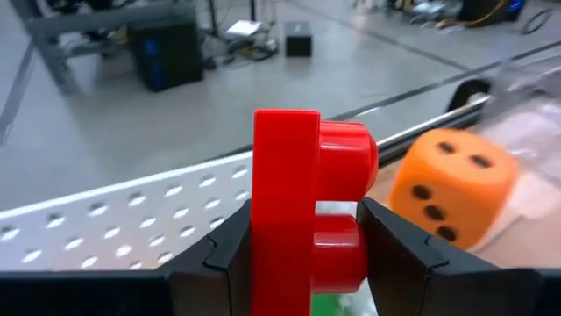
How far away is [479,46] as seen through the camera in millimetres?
3102

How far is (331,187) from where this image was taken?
100 mm

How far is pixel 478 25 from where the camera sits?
349.1cm

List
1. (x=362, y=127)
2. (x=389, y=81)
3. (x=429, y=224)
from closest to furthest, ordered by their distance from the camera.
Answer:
(x=362, y=127) → (x=429, y=224) → (x=389, y=81)

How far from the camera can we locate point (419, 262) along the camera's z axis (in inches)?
2.50

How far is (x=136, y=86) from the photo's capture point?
2448mm

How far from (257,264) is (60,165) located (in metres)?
2.08

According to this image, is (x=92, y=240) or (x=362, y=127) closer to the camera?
(x=362, y=127)

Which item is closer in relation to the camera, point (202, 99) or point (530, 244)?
point (530, 244)

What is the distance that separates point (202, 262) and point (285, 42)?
3072 mm

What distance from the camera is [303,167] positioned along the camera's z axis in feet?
0.27

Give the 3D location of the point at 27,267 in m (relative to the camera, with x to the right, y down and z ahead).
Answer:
(-0.144, 0.060, 0.158)

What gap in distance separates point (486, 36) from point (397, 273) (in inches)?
171.33

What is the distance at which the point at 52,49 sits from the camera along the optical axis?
2.28 metres

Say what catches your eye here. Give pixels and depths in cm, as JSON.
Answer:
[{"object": "red brick", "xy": [306, 211], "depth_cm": 8.3}]

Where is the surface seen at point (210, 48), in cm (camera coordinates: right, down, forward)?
(-75.2, -116.3, 294.3)

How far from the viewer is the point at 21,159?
5.666 feet

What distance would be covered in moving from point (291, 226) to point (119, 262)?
0.504 feet
